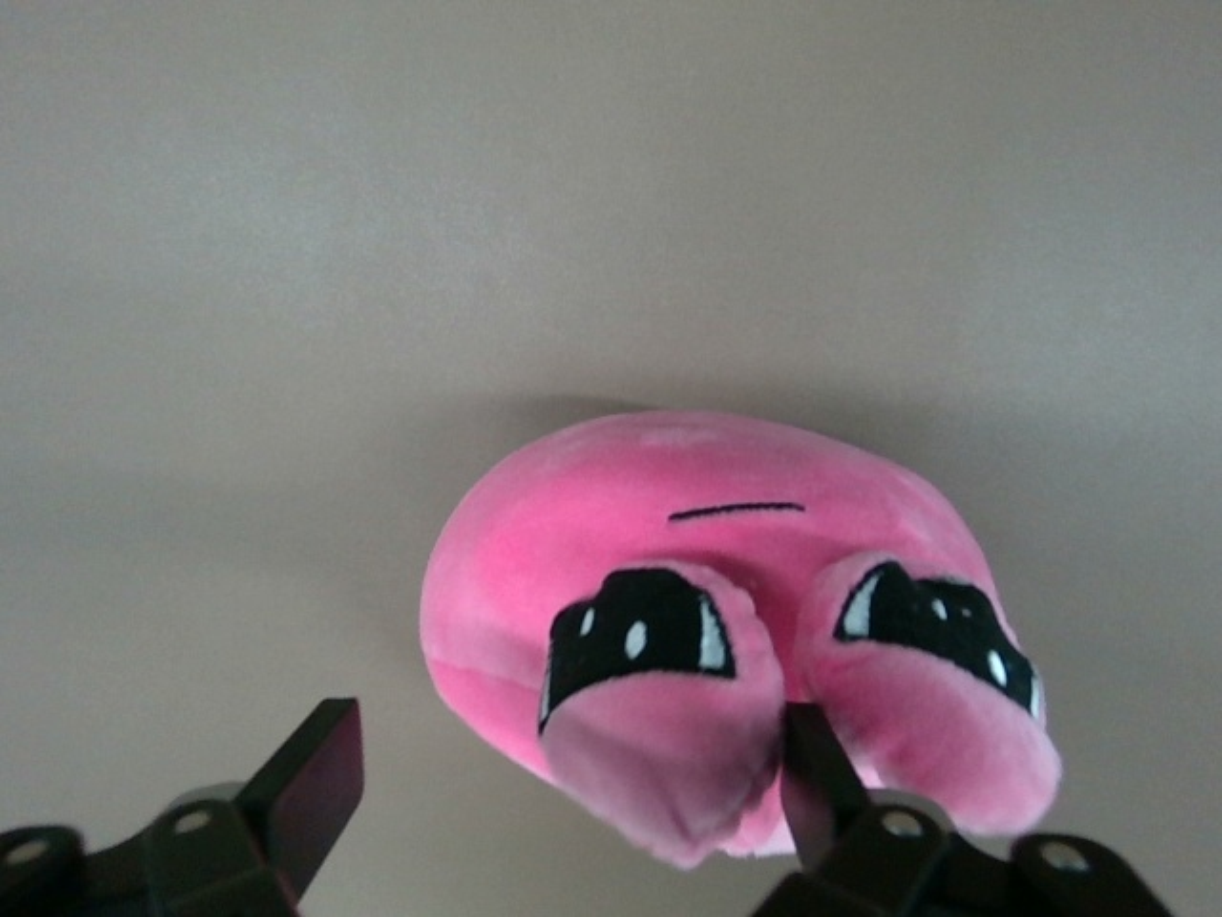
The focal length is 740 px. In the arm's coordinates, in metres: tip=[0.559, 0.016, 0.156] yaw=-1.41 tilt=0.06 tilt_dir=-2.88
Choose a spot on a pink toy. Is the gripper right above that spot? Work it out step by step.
Pink toy: pixel (655, 577)
Where the gripper would land: (570, 746)
Offset right in the picture ≈ 0.020 m
Offset up in the picture ≈ 0.036 m
Picture right, in the arm's axes = (cos(yaw), sin(yaw)) = (cos(-1.41), sin(-1.41)) = (0.160, -0.987)
Picture up, in the arm's axes = (-sin(yaw), cos(yaw)) = (0.987, 0.160)
Move = offset right * picture right + offset up * picture up = 0.020 * (0.160, -0.987) + 0.036 * (0.987, 0.160) = (0.039, -0.014) m
New position = tip + move = (0.559, 0.016) + (0.039, -0.014) = (0.598, 0.002) m
Distance to move = sqrt(0.039^2 + (-0.014)^2) = 0.041 m
Lined up (within 0.02 m)? 0.041 >= 0.02, so no
